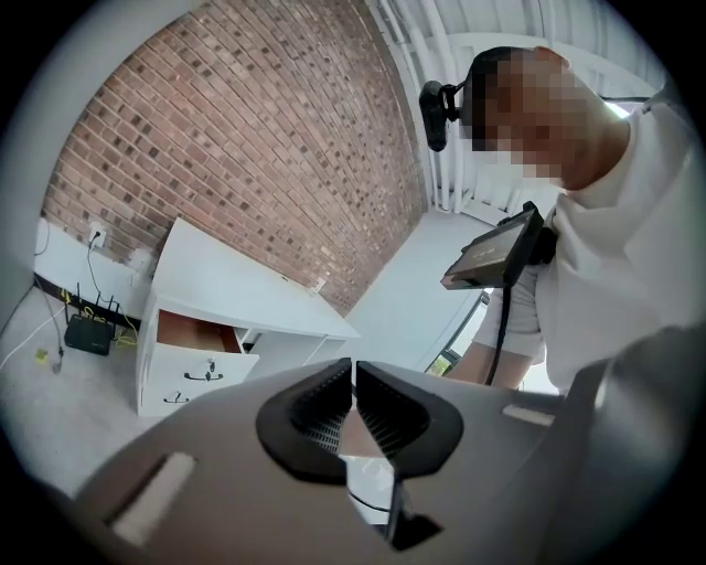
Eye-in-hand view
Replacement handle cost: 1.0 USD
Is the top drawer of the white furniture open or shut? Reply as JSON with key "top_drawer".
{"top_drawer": "open"}

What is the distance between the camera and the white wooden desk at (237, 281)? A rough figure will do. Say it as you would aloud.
Twenty-four inches.

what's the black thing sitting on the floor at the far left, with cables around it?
a black router with antennas

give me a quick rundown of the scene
A fisheye view past a gripper's black jaws shows a room with a brick wall and a white piece of furniture with drawers. A person in a white top stands on the right with a device mounted on their head and another at their chest. There are cables and some networking gear on the floor at the left.

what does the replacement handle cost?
The replacement handle costs 1.0 USD.

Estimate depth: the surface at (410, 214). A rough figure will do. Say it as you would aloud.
Eighty-three inches.

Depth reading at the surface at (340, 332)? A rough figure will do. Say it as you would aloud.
Forty-three inches.

